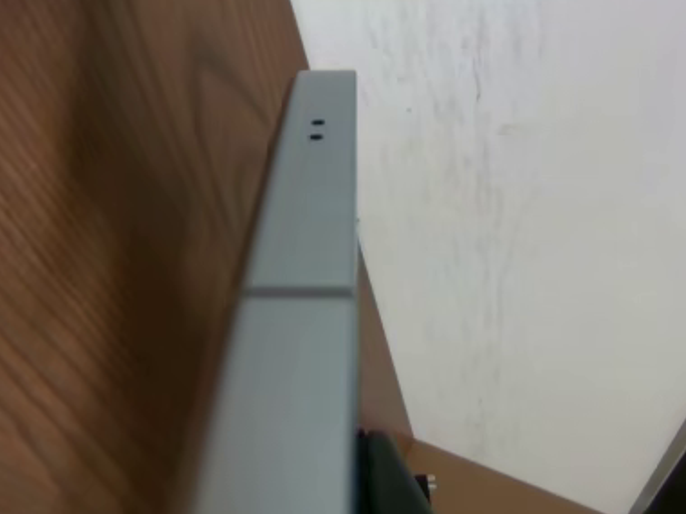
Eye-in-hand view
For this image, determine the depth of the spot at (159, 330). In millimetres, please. The camera is 400mm from the spot at (159, 330).
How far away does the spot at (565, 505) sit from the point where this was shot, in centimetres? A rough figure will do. It's about 99cm away.
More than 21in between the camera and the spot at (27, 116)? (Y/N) N.
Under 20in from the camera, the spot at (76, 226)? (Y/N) Y.
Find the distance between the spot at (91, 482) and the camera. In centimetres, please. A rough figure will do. Its depth is about 38cm.
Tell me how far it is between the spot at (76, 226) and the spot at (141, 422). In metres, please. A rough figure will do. Roughly 0.17m in a straight line.
